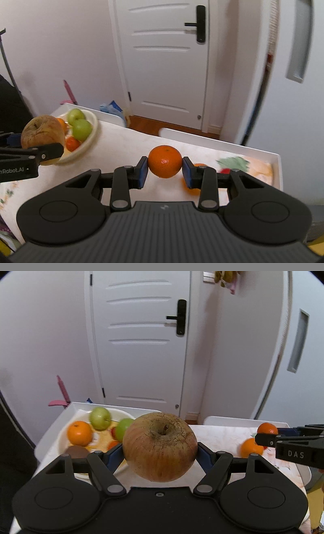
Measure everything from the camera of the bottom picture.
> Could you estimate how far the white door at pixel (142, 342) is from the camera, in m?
Approximately 1.108 meters.
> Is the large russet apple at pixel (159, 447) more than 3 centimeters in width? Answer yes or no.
Yes
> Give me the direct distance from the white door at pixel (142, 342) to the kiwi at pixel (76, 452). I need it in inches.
41.6 inches
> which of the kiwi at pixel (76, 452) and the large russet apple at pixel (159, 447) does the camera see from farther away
My answer is the kiwi.
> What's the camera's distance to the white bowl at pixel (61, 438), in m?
It's 0.295 meters away.
